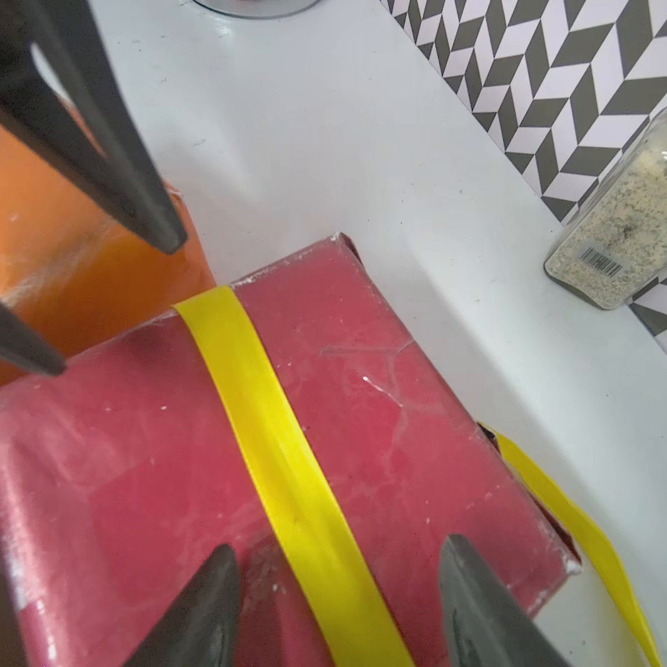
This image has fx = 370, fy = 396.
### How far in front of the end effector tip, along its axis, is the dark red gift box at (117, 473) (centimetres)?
Looks like 1.6 centimetres.

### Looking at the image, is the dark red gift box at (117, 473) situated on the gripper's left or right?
Looks like left.

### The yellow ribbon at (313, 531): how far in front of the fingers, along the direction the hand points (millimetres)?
5 millimetres or so.

